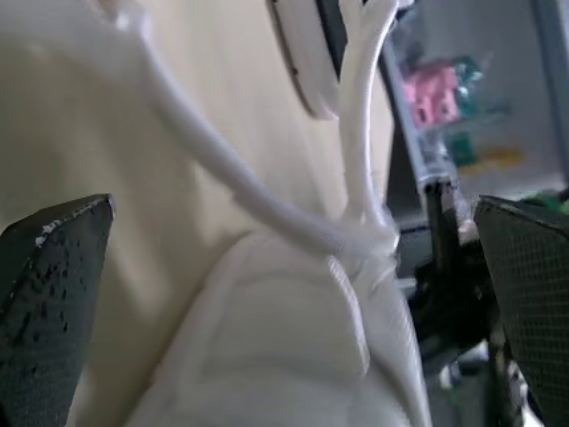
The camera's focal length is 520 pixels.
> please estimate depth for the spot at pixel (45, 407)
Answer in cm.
Estimated at 7.1cm.
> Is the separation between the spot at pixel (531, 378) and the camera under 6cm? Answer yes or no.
No.
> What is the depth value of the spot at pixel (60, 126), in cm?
Maybe 11.8cm.
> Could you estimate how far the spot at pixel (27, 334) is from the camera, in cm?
Roughly 6.4cm from the viewpoint.
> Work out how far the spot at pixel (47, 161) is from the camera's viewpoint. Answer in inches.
4.4in from the camera.
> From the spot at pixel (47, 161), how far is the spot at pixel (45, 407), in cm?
roughly 6.0cm
